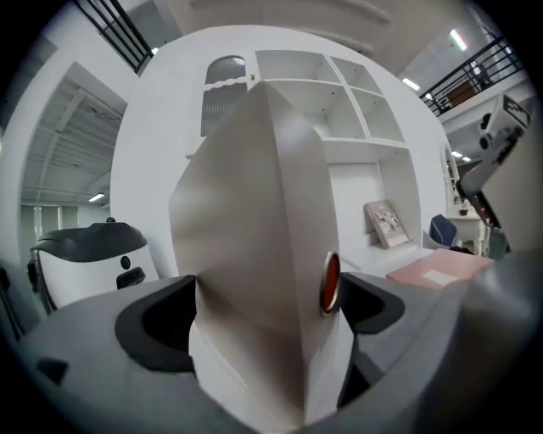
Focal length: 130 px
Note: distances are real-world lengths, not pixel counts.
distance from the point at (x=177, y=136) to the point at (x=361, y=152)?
1007 mm
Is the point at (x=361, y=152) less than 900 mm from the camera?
yes
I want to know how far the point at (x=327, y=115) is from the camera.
622 mm
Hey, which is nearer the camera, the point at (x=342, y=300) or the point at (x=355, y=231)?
the point at (x=342, y=300)
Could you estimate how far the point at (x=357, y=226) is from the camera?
647 mm
